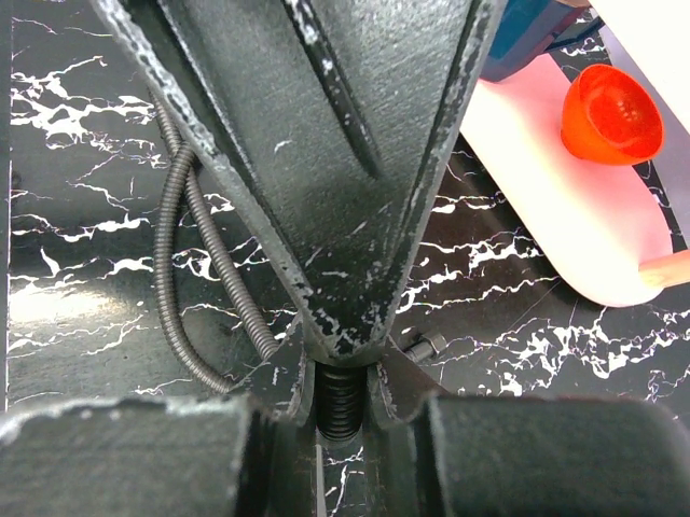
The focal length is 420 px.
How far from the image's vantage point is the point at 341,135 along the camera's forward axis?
69 mm

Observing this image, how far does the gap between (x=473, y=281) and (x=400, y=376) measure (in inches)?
13.30

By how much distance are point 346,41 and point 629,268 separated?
0.476m

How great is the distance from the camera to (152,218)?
0.331 meters

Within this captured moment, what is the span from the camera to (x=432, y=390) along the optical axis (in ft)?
0.257

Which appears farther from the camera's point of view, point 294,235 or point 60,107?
point 60,107

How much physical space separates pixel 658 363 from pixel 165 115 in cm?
54.8

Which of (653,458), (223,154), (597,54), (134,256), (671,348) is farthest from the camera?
(597,54)

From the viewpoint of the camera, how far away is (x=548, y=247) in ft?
1.385

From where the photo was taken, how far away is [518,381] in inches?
15.31

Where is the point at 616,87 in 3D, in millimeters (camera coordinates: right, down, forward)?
(281, -185, 440)

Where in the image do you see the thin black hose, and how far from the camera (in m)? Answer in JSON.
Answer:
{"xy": [165, 270], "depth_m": 0.316}

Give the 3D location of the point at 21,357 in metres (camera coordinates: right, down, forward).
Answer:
(-0.218, 0.062, 0.277)

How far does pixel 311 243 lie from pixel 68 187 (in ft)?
1.059

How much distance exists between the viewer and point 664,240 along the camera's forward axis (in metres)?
0.465

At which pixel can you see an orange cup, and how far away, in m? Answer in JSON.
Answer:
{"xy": [609, 113], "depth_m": 0.443}

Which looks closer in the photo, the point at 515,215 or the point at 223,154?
the point at 223,154

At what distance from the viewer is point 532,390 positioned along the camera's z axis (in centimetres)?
39.1

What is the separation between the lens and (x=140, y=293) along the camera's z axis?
0.312m
